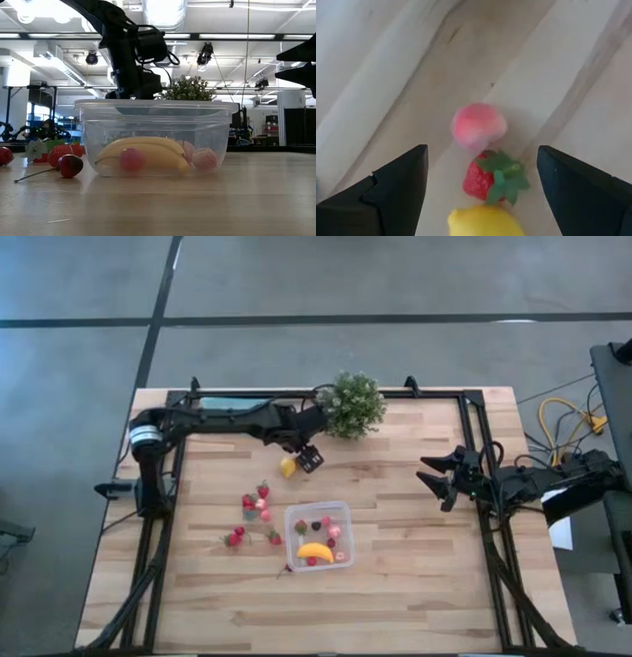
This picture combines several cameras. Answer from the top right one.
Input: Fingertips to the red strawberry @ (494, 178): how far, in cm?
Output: 4.5cm
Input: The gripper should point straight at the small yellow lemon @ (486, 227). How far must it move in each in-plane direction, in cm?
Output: right: 0.5cm; down: 5.9cm
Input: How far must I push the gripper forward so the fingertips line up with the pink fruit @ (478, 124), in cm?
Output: 4.5cm
